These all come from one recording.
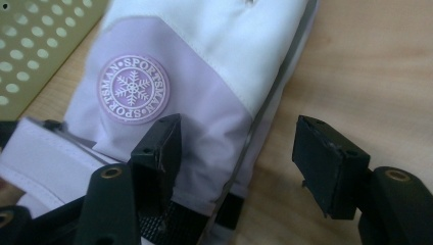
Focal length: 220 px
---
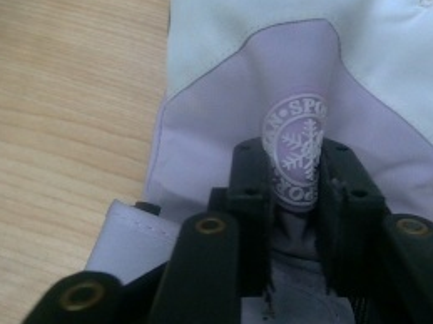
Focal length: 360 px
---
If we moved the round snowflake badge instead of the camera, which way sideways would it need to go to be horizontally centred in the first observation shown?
right
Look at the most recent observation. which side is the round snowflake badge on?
right
